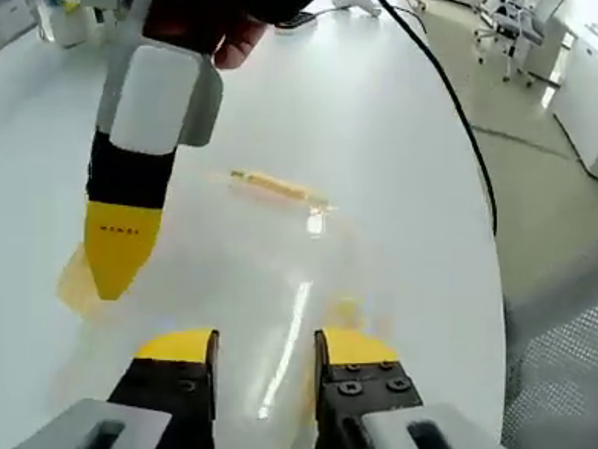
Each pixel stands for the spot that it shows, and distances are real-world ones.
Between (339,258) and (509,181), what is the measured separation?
5.618 feet

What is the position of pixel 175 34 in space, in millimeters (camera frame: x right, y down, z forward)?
(-36, -55, 79)

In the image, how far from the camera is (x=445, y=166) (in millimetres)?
325

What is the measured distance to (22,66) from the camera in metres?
0.46

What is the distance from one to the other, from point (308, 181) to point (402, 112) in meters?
0.18

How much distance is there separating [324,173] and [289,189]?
0.131 feet

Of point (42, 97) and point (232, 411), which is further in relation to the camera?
point (42, 97)

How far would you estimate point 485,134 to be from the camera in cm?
174.7

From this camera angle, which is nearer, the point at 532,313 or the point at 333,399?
the point at 333,399

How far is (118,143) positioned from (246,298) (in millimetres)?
160

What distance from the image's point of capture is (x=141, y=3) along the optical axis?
0.225 ft

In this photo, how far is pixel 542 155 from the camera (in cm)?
166.7

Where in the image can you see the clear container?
(244, 261)

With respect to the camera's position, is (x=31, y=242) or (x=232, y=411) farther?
(x=31, y=242)

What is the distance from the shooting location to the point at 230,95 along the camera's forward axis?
1.240 feet

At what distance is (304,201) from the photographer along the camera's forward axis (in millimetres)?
281

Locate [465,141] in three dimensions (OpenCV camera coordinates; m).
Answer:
(0.209, -0.095, 0.357)

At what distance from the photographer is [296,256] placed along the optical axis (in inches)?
9.74
